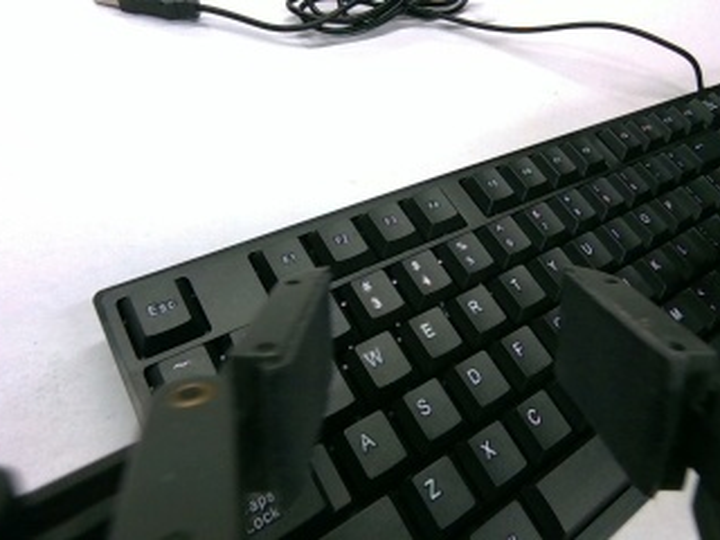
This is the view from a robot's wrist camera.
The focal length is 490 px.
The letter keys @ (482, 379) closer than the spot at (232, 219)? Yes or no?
Yes
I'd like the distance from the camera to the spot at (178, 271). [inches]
5.8 in
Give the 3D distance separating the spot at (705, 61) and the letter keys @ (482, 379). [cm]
32.2 cm
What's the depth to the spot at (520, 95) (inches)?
10.3 in
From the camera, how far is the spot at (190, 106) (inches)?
8.4 in
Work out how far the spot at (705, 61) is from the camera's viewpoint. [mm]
316 mm
